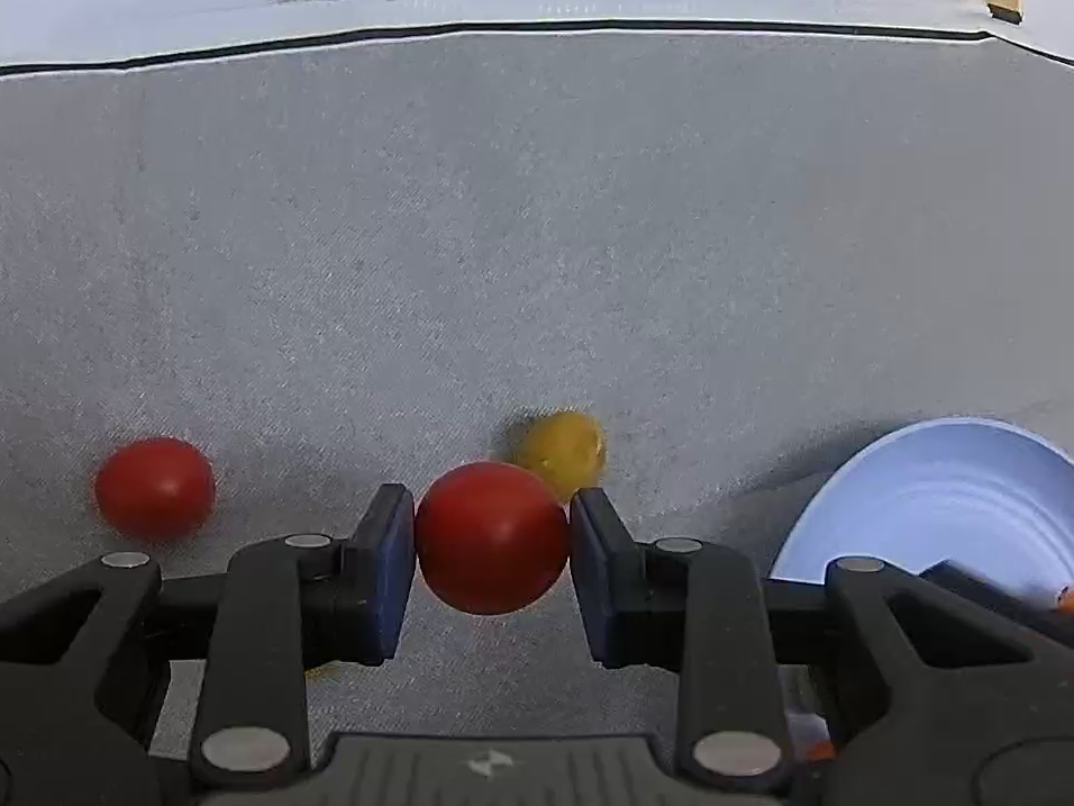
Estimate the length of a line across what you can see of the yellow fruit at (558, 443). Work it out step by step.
True size ≈ 2.7 cm
Edge pixels: (529, 420), (600, 477)
Apparent size = sqrt((600 - 529)^2 + (477 - 420)^2) = 91 px
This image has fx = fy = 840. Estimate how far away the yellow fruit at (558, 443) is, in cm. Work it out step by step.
Distance from the camera = focal length * true size / apparent size = 840 * 2.7 / 91 = 24.9 cm
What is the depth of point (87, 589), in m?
0.085
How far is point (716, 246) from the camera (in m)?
0.310
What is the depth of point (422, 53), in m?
0.326
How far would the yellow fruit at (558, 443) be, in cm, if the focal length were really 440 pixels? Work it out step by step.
Distance from the camera = focal length * true size / apparent size = 440 * 2.7 / 91 = 13.1 cm
